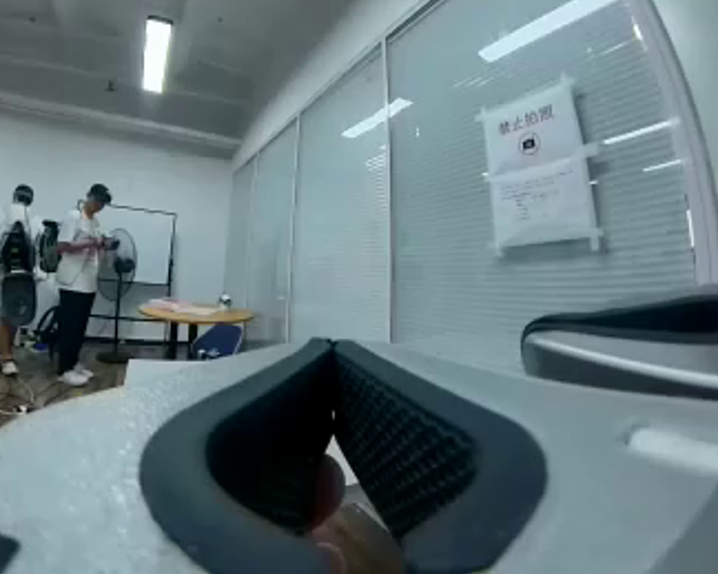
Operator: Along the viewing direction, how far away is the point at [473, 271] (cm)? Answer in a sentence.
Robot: The point at [473, 271] appears at a camera distance of 117.1 cm.
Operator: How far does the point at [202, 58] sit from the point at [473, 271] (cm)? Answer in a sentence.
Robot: The Euclidean distance from the point at [473, 271] to the point at [202, 58] measures 398.2 cm.
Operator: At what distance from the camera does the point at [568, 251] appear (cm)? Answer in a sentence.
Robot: The distance from the camera to the point at [568, 251] is 89.3 cm.
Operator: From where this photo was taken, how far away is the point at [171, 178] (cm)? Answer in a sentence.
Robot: The point at [171, 178] appears at a camera distance of 385.2 cm.
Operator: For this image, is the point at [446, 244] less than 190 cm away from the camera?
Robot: Yep
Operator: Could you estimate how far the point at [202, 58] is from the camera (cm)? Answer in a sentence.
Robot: In camera coordinates, the point at [202, 58] has a depth of 311.0 cm.
